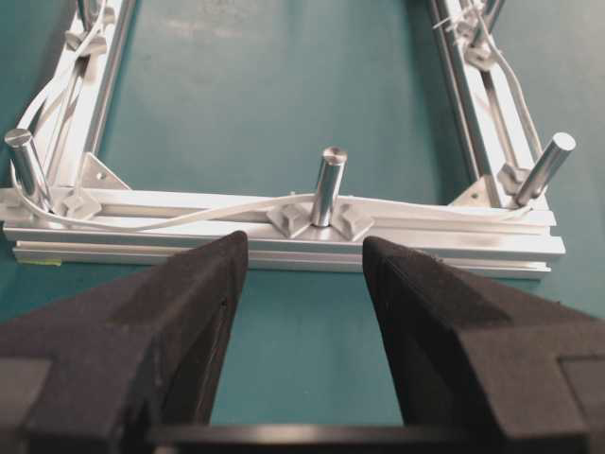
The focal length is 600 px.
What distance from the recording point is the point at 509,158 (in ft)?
1.275

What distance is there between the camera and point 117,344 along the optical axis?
0.075 meters

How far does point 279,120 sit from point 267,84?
3.8 cm

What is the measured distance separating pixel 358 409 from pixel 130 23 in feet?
1.105

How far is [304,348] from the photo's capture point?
322 mm

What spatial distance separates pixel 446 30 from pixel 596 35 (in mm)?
155

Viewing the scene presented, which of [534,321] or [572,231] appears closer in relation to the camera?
[534,321]

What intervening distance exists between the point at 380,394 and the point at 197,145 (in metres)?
0.198

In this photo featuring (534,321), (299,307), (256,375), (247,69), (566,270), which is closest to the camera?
(534,321)

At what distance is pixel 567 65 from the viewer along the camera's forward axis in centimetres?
49.6

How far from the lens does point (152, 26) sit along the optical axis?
46.7 centimetres

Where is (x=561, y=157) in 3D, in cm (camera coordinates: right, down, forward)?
(14.5, -3.5, 32.3)

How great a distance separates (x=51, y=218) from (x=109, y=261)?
41 millimetres

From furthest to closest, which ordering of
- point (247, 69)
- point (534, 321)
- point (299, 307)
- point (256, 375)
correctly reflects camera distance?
point (247, 69) > point (299, 307) > point (256, 375) > point (534, 321)

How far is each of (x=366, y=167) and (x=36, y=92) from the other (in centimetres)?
23.1

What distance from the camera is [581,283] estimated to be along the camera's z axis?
1.202 feet

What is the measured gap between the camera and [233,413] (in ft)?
0.976

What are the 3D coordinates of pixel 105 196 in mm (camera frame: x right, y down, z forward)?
(-102, -15, 330)

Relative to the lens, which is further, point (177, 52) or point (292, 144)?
point (177, 52)

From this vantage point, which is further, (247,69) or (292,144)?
(247,69)

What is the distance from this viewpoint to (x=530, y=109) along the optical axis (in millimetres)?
459

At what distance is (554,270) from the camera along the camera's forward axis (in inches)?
14.56

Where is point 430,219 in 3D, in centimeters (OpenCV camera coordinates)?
(8.0, -0.2, 34.6)
